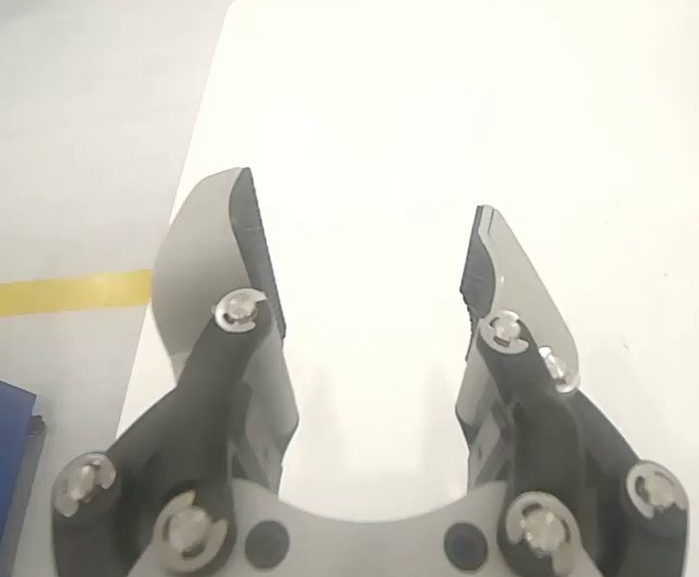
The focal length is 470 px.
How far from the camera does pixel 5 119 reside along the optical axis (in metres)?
1.76

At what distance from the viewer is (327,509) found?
0.768 ft

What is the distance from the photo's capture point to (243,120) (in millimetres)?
381

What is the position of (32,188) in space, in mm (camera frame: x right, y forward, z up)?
(-1055, 1536, 328)

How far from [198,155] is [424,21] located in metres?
0.24

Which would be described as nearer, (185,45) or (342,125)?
(342,125)

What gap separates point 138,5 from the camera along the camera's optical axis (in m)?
2.00

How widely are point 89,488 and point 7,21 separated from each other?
10.028 feet

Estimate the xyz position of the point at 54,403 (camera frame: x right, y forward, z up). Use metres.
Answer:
(-0.700, 1.160, -0.271)

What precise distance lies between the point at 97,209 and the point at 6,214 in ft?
1.11

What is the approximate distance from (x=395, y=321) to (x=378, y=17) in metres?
0.31

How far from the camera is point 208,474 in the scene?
2.81 inches

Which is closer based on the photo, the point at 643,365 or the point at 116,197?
the point at 643,365

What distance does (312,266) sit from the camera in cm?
30.1

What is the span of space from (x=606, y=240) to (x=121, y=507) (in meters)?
0.28

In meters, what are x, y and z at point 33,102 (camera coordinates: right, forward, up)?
(-1.260, 1.783, 0.731)

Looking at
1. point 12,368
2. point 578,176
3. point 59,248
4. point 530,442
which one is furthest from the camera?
point 59,248

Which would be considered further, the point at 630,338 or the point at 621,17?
the point at 621,17

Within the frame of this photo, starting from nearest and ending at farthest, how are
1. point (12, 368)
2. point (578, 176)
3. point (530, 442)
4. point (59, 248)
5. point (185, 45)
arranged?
1. point (530, 442)
2. point (578, 176)
3. point (12, 368)
4. point (59, 248)
5. point (185, 45)

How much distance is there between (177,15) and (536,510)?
2324 mm

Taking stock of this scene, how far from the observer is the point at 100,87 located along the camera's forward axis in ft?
5.70

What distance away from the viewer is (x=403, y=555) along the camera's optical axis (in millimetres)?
63

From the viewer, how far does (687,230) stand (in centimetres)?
25.9
